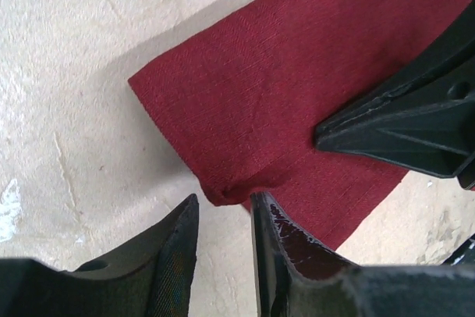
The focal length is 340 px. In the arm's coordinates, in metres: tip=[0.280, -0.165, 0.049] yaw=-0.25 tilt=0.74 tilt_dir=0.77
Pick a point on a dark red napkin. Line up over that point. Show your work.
Dark red napkin: pixel (239, 91)
Where the gripper would land: (210, 181)
Gap right in the picture ≈ 0.017 m
Gap up in the picture ≈ 0.044 m
Picture right, in the arm's axes = (cos(yaw), sin(yaw)) = (cos(-0.25), sin(-0.25)) = (0.969, -0.247)
Picture up, in the arm's axes = (-sin(yaw), cos(yaw)) = (0.247, 0.969)
Move = gap right × picture right + gap up × picture up = 0.017 × (0.969, -0.247) + 0.044 × (0.247, 0.969) = (0.027, 0.038) m
Goal = tip + move = (0.280, -0.165) + (0.027, 0.038) = (0.307, -0.127) m
Length of the move = √(0.027² + 0.038²) = 0.047 m
Lined up before the move (within 0.02 m)? 0.047 ≥ 0.02, so no
